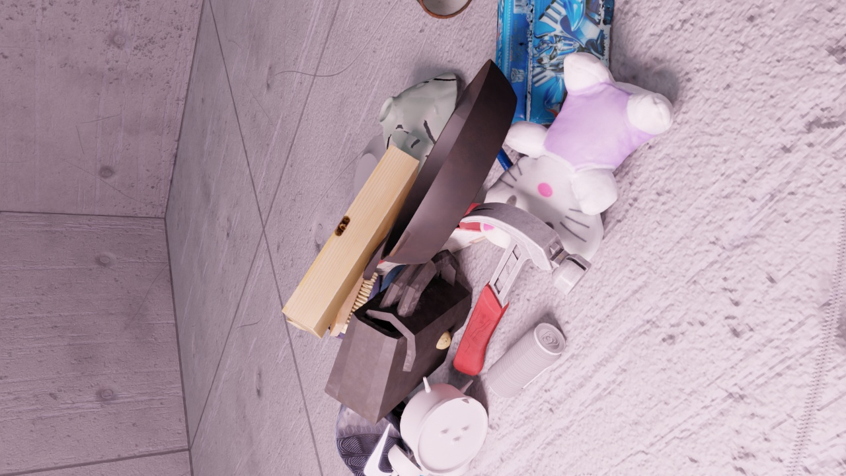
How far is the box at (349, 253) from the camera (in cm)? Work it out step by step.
Opposite edges: (412, 156), (299, 329)
Physical span across the view ≈ 28.8 cm
Span in pixels = sqrt((412 - 299)^2 + (329 - 156)^2) = 207 px
Focal length ≈ 610 px
Distance from the camera = focal length * physical span / span in pixels = 610 * 28.8 / 207 = 84.9 cm
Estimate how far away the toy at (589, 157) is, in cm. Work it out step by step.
Opposite edges: (659, 93), (566, 251)
Physical span across the view ≈ 18.1 cm
Span in pixels = sqrt((659 - 566)^2 + (251 - 93)^2) = 183 px
Distance from the camera = focal length * physical span / span in pixels = 610 * 18.1 / 183 = 60.3 cm
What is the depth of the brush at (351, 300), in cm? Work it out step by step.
Opposite edges: (377, 273), (329, 336)
Physical span across the view ≈ 11.6 cm
Span in pixels = sqrt((377 - 329)^2 + (336 - 273)^2) = 79 px
Distance from the camera = focal length * physical span / span in pixels = 610 * 11.6 / 79 = 89.6 cm
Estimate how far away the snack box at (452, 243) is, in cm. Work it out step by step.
Opposite edges: (376, 267), (479, 203)
Physical span across the view ≈ 17.2 cm
Span in pixels = sqrt((479 - 376)^2 + (267 - 203)^2) = 121 px
Distance from the camera = focal length * physical span / span in pixels = 610 * 17.2 / 121 = 86.7 cm
